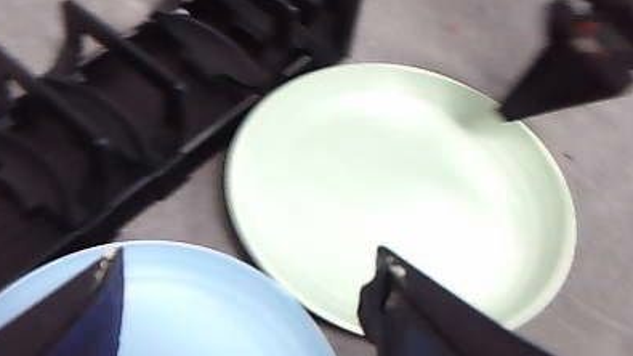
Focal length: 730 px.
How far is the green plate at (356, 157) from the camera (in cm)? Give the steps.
Real span ≈ 21.0 cm
Opposite edges: (228, 202), (568, 192)
Span in the image = sqrt((568 - 228)^2 + (202 - 192)^2) = 340 px
Distance = focal length * real span / span in the image = 730 * 21.0 / 340 = 45.1 cm
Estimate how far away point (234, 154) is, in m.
0.45
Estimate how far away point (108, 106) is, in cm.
44.8
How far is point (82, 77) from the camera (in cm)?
47.0
